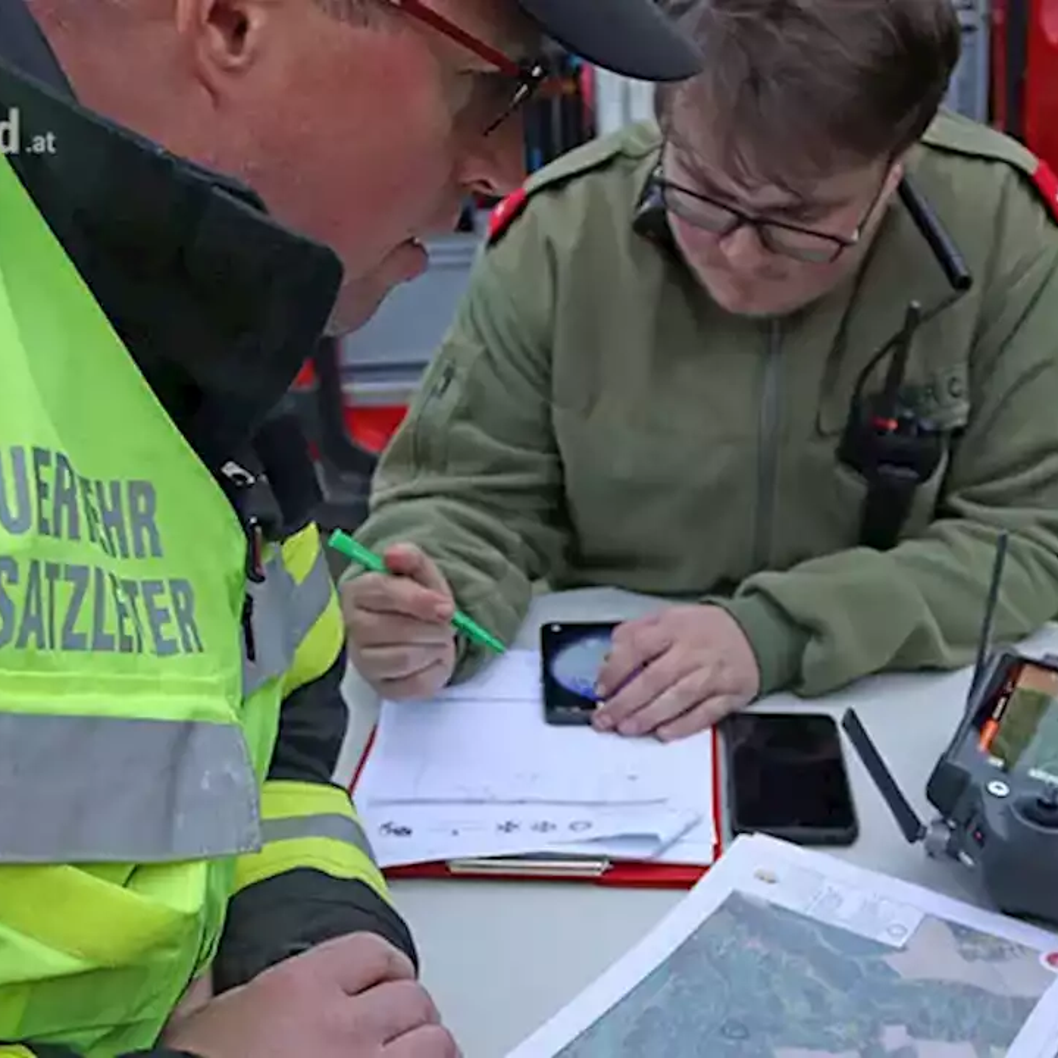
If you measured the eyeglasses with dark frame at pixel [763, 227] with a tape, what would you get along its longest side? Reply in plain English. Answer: 0.14 metres end to end.
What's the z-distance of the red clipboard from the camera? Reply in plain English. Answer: The camera is 1.56 metres from the red clipboard.
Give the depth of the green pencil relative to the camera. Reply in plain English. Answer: Looks like 1.77 metres.
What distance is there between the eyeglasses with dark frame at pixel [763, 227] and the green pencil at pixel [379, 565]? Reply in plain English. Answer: approx 0.35 metres
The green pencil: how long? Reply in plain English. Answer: Around 0.14 metres long.
